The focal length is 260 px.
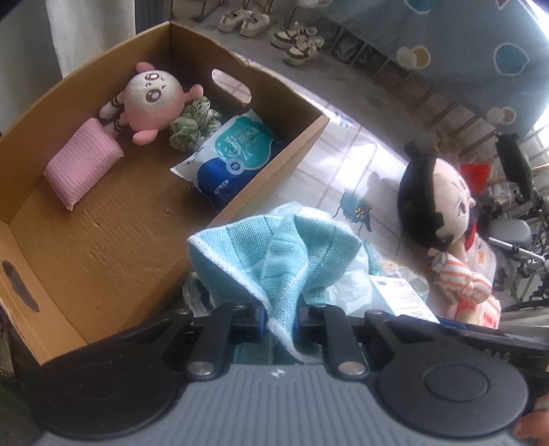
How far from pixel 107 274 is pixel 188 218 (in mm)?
124

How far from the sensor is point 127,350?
0.206ft

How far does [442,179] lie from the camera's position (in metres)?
0.304

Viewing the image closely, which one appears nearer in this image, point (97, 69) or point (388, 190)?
point (97, 69)

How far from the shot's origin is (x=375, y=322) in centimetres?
8.4

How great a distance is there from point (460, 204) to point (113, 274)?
1.558ft

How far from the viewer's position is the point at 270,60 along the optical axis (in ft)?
3.355

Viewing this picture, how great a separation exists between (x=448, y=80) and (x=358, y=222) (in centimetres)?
118.7

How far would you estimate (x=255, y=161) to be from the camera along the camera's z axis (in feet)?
0.961

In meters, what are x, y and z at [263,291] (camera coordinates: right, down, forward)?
(-0.006, 0.028, 0.124)

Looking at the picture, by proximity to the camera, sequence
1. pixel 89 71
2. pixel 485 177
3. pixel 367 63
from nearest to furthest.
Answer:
pixel 89 71 → pixel 485 177 → pixel 367 63

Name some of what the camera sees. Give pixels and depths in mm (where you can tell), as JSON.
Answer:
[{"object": "teal towel", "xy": [275, 254]}, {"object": "blue pack", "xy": [237, 154], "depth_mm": 285}, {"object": "pink plush", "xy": [151, 100], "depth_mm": 258}, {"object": "cardboard box", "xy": [103, 247], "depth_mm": 260}, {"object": "green scrunchie", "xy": [194, 124], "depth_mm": 298}]

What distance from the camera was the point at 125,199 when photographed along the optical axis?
282 millimetres

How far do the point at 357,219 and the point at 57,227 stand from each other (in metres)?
0.420

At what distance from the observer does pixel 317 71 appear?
42.68 inches

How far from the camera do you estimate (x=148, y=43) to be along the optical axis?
0.252 metres

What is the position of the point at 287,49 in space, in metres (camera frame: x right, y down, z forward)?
(0.055, -0.940, 1.057)

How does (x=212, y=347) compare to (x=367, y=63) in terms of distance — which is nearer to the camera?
(x=212, y=347)
